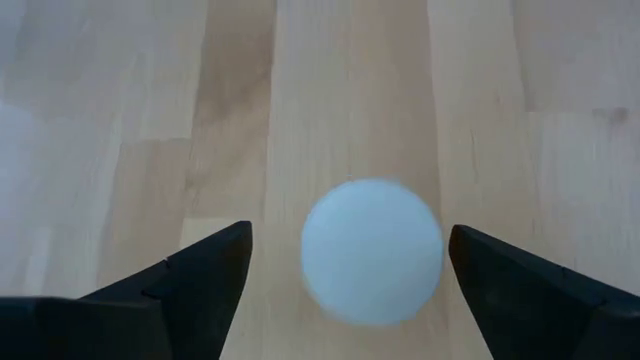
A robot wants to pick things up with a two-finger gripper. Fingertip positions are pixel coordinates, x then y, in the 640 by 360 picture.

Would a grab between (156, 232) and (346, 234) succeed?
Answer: No

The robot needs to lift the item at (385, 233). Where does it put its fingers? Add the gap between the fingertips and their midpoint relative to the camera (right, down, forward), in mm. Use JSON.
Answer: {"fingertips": [[286, 247], [457, 255]], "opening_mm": 68, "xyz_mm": [18, 27, 130]}

